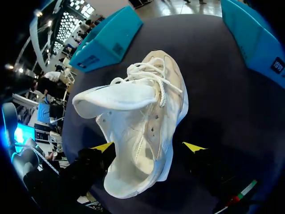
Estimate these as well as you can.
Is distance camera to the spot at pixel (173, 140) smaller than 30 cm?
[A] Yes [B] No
A
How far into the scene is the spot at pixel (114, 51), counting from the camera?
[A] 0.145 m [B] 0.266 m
B
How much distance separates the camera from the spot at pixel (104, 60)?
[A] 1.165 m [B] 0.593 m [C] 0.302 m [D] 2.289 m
C
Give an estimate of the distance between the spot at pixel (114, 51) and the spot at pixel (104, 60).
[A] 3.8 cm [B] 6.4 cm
B
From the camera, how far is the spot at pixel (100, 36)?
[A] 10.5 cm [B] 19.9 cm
B
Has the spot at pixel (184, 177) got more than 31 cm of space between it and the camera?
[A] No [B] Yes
A
